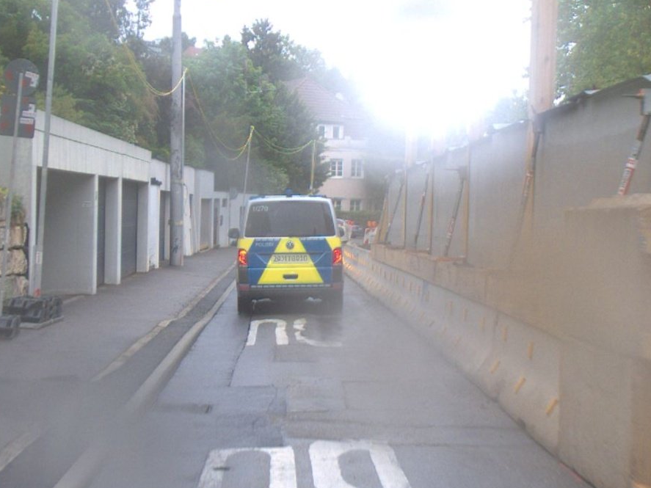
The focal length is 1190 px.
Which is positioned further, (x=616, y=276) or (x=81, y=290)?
(x=81, y=290)

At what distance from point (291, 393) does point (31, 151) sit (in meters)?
7.99

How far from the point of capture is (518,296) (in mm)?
10651

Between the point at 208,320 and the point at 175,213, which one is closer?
the point at 208,320

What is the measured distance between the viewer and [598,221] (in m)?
7.31

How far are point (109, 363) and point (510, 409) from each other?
158 inches

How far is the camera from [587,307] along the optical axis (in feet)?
24.8

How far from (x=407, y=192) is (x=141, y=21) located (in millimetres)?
38749

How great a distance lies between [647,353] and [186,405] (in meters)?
4.41

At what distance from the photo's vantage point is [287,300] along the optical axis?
70.9 feet

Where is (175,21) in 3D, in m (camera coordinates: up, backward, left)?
(6.69, -37.21, 4.73)

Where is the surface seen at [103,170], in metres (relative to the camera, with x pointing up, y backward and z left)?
(1.37, -23.17, 4.36)

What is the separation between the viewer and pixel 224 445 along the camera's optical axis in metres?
7.91

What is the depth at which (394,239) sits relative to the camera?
2420cm

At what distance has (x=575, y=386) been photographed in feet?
25.4

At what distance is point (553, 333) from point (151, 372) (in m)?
3.74

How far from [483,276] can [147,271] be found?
61.2 ft

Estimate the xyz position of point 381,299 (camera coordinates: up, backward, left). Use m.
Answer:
(-0.97, -21.60, -1.01)

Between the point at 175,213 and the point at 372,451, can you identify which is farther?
the point at 175,213

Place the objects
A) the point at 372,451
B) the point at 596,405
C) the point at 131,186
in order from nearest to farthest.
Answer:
the point at 596,405 < the point at 372,451 < the point at 131,186

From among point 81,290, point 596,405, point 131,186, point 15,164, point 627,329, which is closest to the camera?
point 627,329

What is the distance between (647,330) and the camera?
636 cm

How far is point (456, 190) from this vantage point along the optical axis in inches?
694
